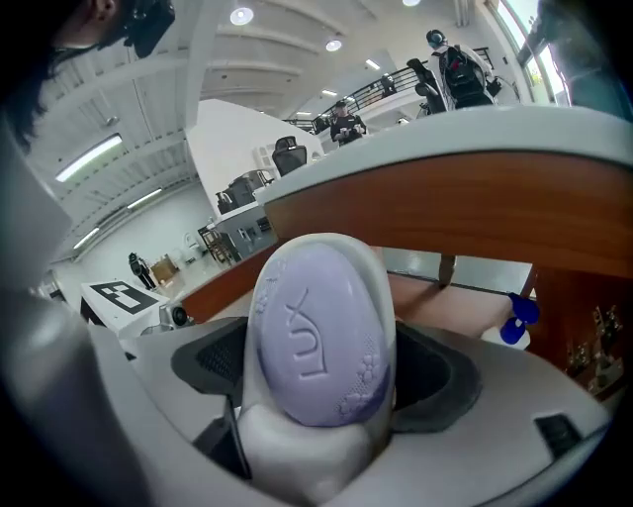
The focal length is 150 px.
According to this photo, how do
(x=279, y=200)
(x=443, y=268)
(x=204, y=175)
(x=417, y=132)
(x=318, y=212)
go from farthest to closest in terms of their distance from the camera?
(x=204, y=175) > (x=443, y=268) > (x=279, y=200) > (x=318, y=212) > (x=417, y=132)

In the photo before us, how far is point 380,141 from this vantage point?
0.302ft

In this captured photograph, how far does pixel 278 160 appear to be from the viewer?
166.5cm

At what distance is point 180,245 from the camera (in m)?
4.24

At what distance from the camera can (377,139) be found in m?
0.09

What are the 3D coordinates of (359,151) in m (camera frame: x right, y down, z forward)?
(0.034, -0.079, 0.108)

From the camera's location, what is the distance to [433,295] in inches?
12.50

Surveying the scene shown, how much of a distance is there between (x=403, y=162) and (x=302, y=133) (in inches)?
216.64

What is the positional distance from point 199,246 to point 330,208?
6.26 m

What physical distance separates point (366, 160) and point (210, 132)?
148.05 inches

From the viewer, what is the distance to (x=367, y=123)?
184.62 inches

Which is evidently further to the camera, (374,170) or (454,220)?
(374,170)

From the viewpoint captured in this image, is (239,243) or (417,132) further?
(239,243)

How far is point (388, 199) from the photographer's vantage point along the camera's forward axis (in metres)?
0.12

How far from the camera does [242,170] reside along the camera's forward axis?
9.785 feet

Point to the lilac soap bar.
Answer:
(319, 350)

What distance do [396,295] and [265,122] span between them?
484.2 centimetres

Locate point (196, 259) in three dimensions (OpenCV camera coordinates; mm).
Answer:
(-4425, 420, 4604)
